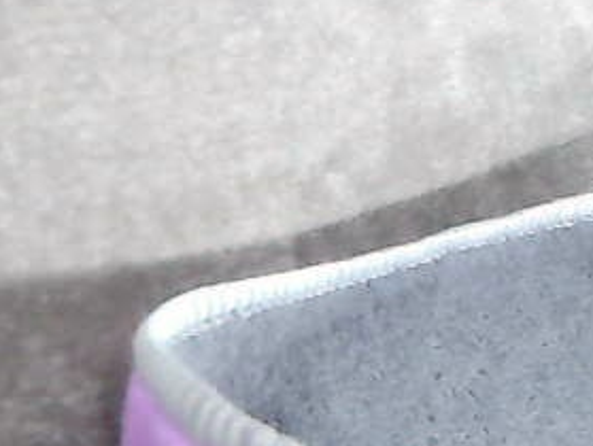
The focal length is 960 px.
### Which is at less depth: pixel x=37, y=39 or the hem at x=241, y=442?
the hem at x=241, y=442

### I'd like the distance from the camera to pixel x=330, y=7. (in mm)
approximately 200 millimeters

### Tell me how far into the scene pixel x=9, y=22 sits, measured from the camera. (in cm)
approximately 14.9 centimeters

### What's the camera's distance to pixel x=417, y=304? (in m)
approximately 0.192 meters

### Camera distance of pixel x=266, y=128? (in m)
approximately 0.181 meters

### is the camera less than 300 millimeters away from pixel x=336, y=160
yes

